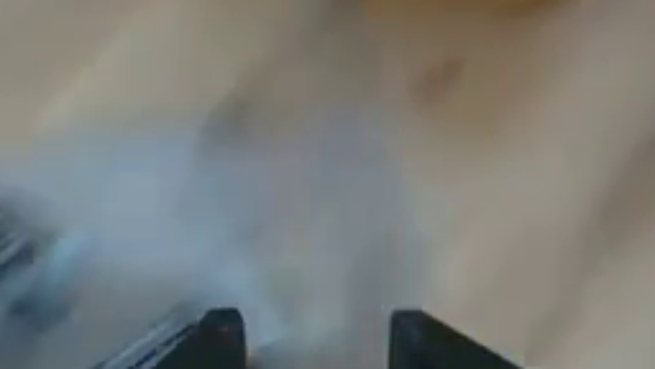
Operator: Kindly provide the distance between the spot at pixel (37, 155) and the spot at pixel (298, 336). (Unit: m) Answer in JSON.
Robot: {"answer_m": 0.097}
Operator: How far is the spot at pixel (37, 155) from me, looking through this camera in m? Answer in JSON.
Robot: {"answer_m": 0.247}
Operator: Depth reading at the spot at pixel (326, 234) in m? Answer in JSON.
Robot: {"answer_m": 0.249}
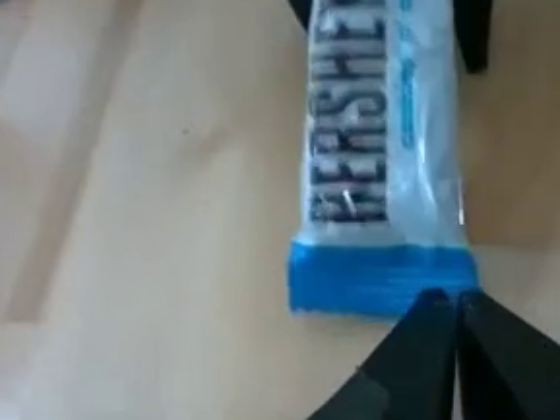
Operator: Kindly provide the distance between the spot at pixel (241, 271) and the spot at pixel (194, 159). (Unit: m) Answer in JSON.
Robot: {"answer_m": 0.035}
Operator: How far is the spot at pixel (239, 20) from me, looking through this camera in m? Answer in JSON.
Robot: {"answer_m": 0.175}
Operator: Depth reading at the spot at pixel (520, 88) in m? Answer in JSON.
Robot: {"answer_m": 0.130}
